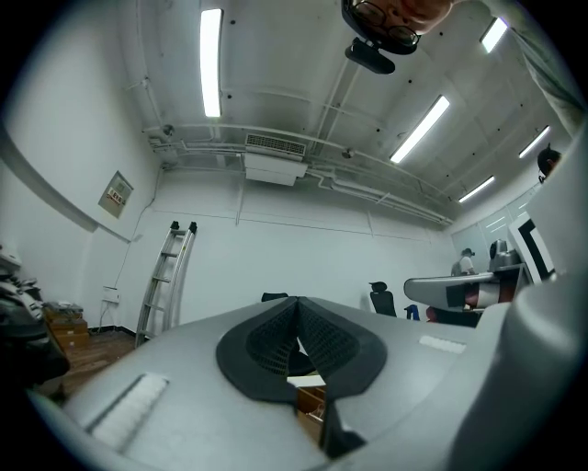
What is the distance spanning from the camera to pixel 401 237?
6763mm

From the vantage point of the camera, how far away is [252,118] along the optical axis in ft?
13.275

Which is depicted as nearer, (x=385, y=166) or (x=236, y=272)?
(x=236, y=272)

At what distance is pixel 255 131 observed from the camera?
4.502 m

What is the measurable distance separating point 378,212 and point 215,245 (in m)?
7.942

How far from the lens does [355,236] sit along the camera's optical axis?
5933mm

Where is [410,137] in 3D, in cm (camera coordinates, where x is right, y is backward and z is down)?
(351.6, -316.7, -309.7)

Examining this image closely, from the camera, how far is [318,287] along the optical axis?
465.2cm

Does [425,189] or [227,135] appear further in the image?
[425,189]

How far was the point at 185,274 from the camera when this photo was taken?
3.696 m

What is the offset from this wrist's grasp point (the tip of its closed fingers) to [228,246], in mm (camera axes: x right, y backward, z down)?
(-2424, -4335, 352)

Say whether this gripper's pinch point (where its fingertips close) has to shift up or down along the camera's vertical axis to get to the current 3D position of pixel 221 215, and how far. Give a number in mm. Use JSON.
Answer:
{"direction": "up", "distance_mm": 785}

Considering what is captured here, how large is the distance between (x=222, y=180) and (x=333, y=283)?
618.3cm

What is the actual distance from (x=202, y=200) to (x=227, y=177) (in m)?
1.510

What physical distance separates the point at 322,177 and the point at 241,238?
149.62 inches

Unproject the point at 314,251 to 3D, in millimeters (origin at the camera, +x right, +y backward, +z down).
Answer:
(583, -5169, 618)

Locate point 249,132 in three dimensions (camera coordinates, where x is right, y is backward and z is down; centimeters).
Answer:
(-193.4, -453.4, -401.9)

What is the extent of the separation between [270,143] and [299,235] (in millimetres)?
3398

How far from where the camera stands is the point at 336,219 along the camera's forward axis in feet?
19.910

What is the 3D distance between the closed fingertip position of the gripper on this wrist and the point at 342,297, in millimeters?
5347

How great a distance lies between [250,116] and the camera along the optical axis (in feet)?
13.015

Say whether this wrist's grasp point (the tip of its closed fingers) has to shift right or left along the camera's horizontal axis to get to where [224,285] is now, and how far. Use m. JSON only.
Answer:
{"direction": "left", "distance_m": 2.344}

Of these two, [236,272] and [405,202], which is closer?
[236,272]

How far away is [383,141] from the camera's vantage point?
4974mm

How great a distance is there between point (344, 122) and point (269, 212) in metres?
4.672
